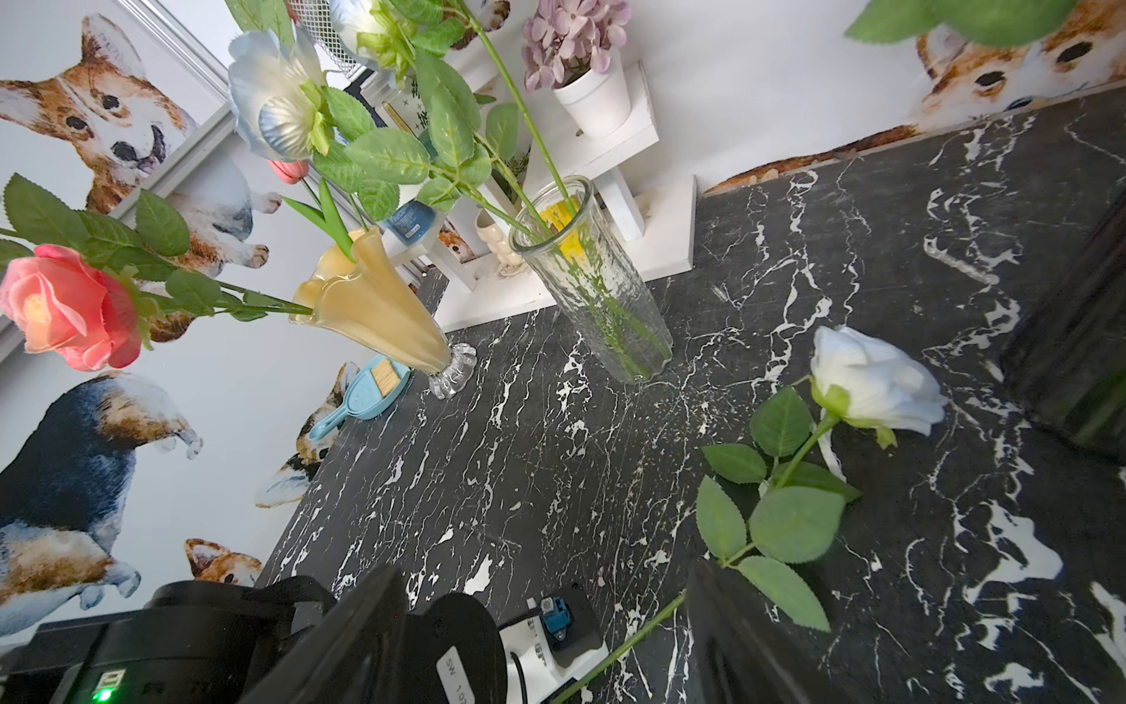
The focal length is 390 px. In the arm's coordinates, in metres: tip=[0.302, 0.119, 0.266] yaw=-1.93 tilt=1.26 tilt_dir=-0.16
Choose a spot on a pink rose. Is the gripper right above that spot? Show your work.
Pink rose: pixel (91, 314)
Spot straight below the gripper: (758, 682)
Offset right in the picture ≈ -0.299 m
Offset up in the picture ≈ 0.170 m
Picture right, in the arm's axes = (cos(yaw), sin(yaw)) = (cos(-1.93), sin(-1.93)) = (-0.352, -0.936)
Picture up, in the arm's axes = (-sin(yaw), cos(yaw)) = (0.936, -0.352)
Move = offset right · picture right + offset up · picture up = -0.299 · (-0.352, -0.936) + 0.170 · (0.936, -0.352) = (0.264, 0.220) m
Goal = tip + move = (0.302, 0.119) + (0.264, 0.220) = (0.566, 0.339) m
Distance to move = √(0.264² + 0.220²) = 0.344 m
Lined up (within 0.02 m)? 0.344 ≥ 0.02, so no
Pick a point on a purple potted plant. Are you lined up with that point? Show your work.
Purple potted plant: pixel (576, 30)
Spot straight below the gripper: (758, 682)
Offset right in the picture ≈ 0.037 m (measured in the arm's xy plane; from this camera angle, the point appears left of the landing spot)
Offset up in the picture ≈ 0.376 m
Picture right, in the arm's axes = (cos(yaw), sin(yaw)) = (cos(-1.93), sin(-1.93)) = (-0.352, -0.936)
Picture up, in the arm's axes = (-sin(yaw), cos(yaw)) = (0.936, -0.352)
Move = offset right · picture right + offset up · picture up = 0.037 · (-0.352, -0.936) + 0.376 · (0.936, -0.352) = (0.339, -0.167) m
Goal = tip + move = (0.302, 0.119) + (0.339, -0.167) = (0.641, -0.048) m
Distance to move = √(0.339² + (-0.167)²) = 0.378 m
Lined up (within 0.02 m)? 0.378 ≥ 0.02, so no
